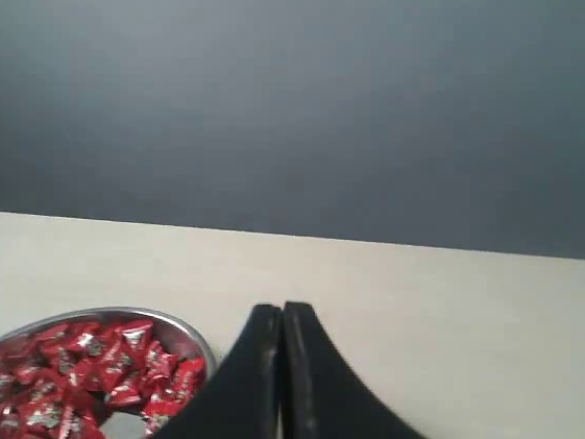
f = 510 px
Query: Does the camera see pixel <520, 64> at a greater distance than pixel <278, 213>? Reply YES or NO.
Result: NO
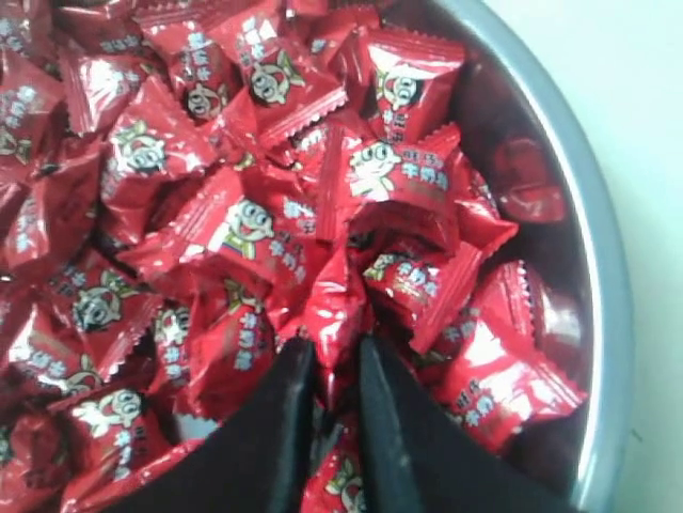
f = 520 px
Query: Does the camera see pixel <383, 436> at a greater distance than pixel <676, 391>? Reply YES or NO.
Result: NO
